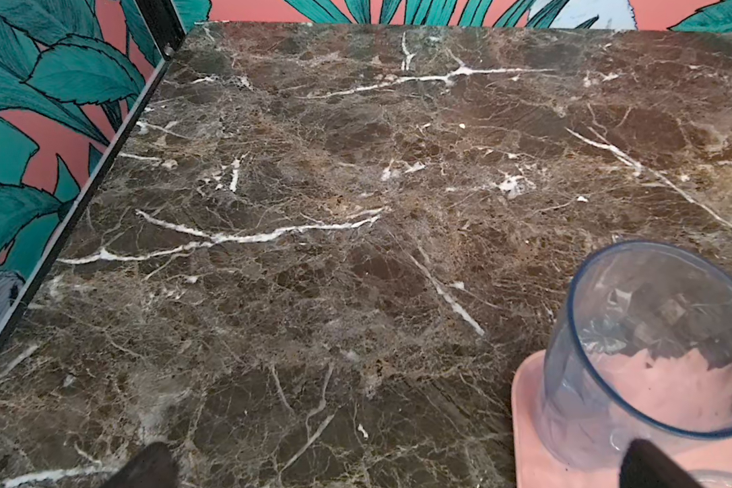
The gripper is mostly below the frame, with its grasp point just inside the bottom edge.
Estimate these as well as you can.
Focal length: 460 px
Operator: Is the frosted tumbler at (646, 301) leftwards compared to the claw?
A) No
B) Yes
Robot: A)
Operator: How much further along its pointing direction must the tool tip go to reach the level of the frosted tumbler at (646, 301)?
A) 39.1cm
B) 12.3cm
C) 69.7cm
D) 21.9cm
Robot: B)
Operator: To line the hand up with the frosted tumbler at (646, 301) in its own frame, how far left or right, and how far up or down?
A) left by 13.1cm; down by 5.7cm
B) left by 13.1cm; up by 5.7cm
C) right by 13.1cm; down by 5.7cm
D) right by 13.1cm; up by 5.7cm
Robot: C)
